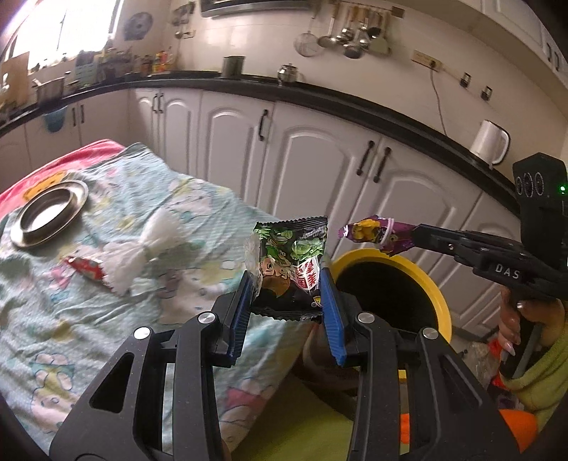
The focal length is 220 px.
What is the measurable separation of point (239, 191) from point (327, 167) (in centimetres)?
45.1

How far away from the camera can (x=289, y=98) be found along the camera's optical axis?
0.667 m

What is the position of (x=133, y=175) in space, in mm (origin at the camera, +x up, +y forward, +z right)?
(103, 365, -309)

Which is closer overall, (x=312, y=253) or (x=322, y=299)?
(x=322, y=299)

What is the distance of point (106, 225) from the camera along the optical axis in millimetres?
255

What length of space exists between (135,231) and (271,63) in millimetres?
1363

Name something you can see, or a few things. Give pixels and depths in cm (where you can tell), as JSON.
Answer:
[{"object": "shiny metal plate", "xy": [49, 213]}, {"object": "rumpled cloth sheet", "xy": [106, 312], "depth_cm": 16.4}, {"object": "smooth plastic bin", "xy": [416, 271], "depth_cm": 39.9}]

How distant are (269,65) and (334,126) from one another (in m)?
0.888

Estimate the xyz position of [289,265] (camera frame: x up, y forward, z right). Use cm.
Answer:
(-2.1, 11.7, 0.3)

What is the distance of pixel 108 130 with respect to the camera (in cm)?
105.1

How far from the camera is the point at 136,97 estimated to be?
41.29 inches

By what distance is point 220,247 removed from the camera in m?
0.286

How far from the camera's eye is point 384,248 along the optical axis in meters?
0.179

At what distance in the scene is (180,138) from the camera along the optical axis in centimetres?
102.5

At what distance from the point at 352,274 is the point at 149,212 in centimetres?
38.9

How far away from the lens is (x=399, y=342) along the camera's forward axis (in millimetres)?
66

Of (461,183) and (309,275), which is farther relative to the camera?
(461,183)

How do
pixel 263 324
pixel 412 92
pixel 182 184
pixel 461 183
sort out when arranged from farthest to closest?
pixel 412 92 > pixel 461 183 > pixel 182 184 > pixel 263 324
